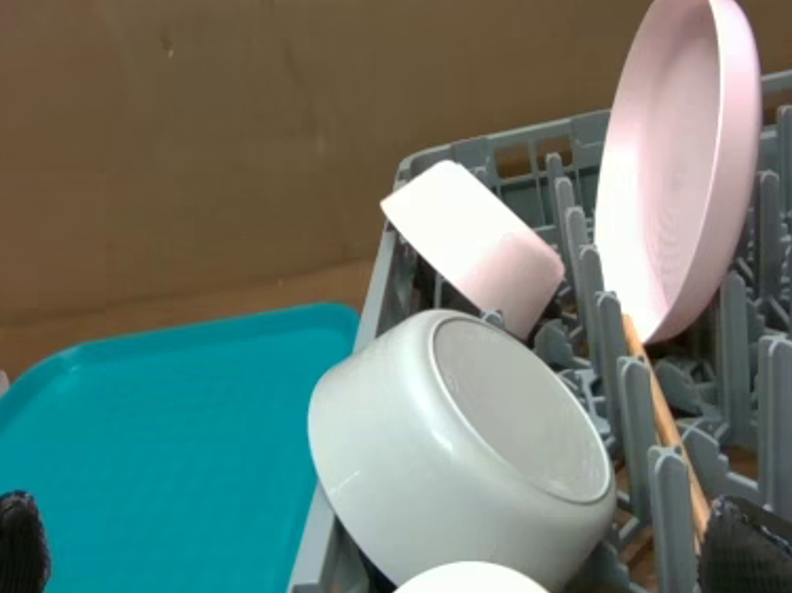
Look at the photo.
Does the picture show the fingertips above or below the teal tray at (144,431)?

below

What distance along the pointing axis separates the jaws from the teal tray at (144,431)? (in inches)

12.6

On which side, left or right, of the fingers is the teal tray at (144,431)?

left

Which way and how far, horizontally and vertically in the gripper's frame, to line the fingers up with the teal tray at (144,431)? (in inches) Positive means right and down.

[-6.3, 8.8]

